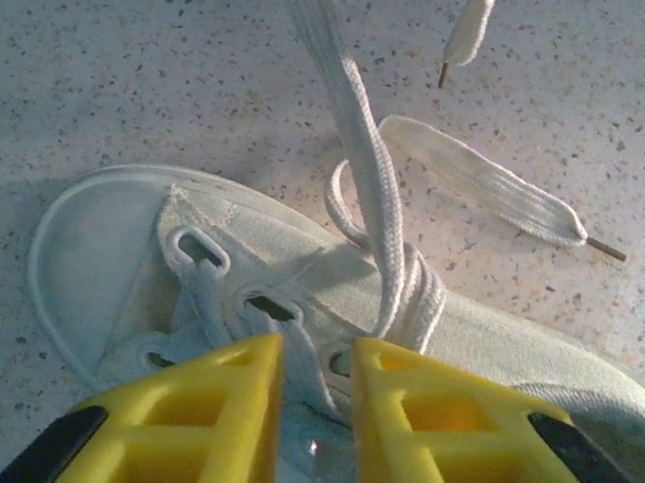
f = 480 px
[request] If the eyelets near <273, 306> were in the middle of the frame, which direction, right or left, would the camera turn to put the thin aglet near <607, 251> there instead?
[reply] right
[request] If the aim is to nudge the thin aglet near <607, 251> so it ends up further from the eyelets near <273, 306>, should the gripper contact the thin aglet near <607, 251> on its right or left side from the camera's perspective?
[reply] left
